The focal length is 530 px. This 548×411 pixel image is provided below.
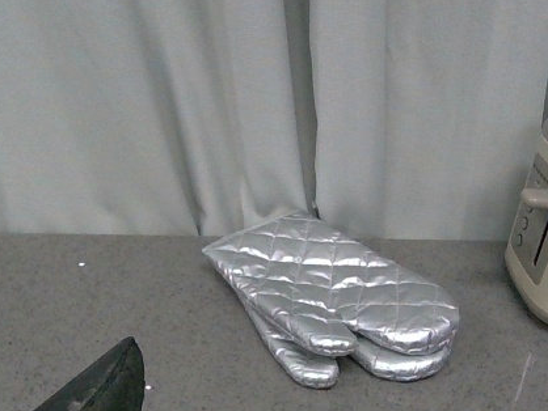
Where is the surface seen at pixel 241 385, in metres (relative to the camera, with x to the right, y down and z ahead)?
(-0.029, 0.161, 0.458)

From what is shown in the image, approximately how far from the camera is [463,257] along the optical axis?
63.9cm

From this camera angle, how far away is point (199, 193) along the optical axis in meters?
0.673

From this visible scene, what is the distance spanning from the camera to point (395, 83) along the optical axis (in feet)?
1.937

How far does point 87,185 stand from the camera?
2.208ft

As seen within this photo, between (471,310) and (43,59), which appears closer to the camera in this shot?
(471,310)

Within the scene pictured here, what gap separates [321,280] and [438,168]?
0.697ft

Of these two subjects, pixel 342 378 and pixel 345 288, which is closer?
pixel 342 378

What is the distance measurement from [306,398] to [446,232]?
1.086ft

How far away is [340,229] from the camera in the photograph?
0.671 m

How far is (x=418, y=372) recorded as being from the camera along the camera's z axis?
1.482 feet

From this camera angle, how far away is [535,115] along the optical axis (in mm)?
583

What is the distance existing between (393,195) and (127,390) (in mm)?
597

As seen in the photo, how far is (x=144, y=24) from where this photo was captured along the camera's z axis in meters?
0.583

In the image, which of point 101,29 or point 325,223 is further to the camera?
point 325,223

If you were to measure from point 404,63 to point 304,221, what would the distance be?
21.3 cm

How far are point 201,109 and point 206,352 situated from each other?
285 mm

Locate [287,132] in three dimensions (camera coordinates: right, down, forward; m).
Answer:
(0.017, -0.083, 0.615)

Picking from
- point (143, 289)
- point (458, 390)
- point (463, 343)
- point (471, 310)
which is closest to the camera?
point (458, 390)

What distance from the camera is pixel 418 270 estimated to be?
2.024 feet

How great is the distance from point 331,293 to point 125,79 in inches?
12.93

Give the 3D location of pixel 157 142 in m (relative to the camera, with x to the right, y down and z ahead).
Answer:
(-0.136, -0.074, 0.638)

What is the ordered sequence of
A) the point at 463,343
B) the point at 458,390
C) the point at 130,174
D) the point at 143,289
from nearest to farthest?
the point at 458,390 < the point at 463,343 < the point at 143,289 < the point at 130,174
